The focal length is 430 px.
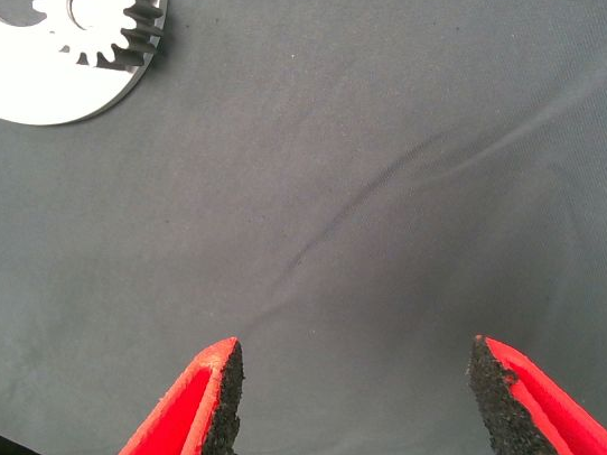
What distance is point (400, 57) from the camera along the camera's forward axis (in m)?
0.194

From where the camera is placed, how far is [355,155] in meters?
0.207

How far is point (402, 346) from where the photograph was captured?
230 mm

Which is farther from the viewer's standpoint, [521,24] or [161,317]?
[161,317]

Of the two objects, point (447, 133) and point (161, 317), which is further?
point (161, 317)

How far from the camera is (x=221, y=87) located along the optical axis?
0.207 metres

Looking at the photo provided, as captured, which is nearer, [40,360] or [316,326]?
[316,326]

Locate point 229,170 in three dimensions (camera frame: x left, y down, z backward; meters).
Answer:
(0.037, -0.028, -0.217)

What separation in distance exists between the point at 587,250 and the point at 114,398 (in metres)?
0.278

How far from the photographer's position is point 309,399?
247 millimetres

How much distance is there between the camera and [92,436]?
0.892 ft

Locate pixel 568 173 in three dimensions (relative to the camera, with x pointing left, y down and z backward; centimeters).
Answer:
(-12.3, -2.5, -19.7)

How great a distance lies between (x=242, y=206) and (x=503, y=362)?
0.161 metres

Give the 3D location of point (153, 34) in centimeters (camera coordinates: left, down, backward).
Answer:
(6.5, -8.4, -19.3)

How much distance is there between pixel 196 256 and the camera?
0.757ft

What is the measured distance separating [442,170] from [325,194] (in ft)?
0.187

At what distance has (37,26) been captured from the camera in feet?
0.671

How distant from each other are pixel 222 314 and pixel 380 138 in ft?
0.411

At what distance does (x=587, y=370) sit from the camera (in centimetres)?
22.0

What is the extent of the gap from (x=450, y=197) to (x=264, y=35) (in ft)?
0.375

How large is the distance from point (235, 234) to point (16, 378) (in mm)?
175

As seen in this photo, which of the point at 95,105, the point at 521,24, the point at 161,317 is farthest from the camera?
the point at 161,317

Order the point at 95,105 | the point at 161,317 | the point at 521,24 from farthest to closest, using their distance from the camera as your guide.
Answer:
the point at 161,317 → the point at 95,105 → the point at 521,24
